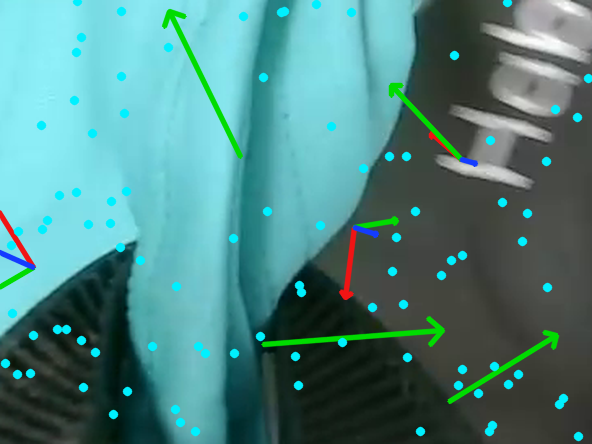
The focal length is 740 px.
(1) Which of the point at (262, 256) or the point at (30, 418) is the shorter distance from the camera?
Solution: It looks like the point at (30, 418) is nearer.
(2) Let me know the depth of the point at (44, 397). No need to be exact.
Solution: About 4 inches from the camera.
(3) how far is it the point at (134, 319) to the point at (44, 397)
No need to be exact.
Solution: Roughly 1 inch in a straight line.
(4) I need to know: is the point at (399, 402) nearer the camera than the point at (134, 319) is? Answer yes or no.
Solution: yes
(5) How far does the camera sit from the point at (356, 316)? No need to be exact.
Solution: Its depth is about 4 inches.
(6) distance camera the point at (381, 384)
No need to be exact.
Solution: 4 inches.
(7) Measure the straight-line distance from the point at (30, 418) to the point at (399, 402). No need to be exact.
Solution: I'd say 2 inches.
